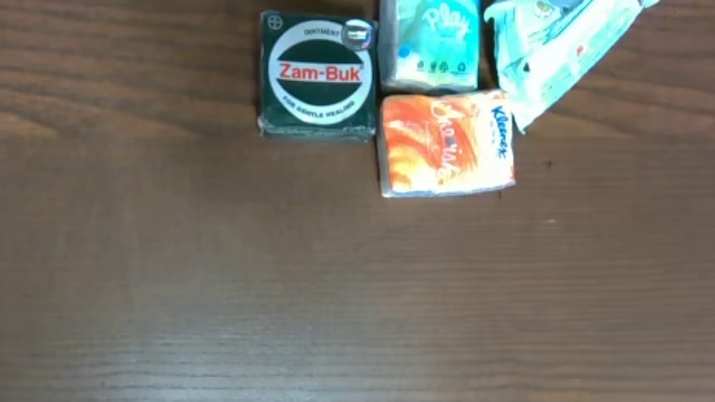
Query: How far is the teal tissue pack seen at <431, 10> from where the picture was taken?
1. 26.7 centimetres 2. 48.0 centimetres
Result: 1. 26.7 centimetres
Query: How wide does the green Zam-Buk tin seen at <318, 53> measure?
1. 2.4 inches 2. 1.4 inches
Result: 1. 2.4 inches
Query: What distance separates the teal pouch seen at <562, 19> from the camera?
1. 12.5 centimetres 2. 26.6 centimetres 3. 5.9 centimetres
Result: 2. 26.6 centimetres
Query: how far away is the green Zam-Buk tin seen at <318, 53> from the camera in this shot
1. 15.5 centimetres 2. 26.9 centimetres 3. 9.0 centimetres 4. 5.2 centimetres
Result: 2. 26.9 centimetres
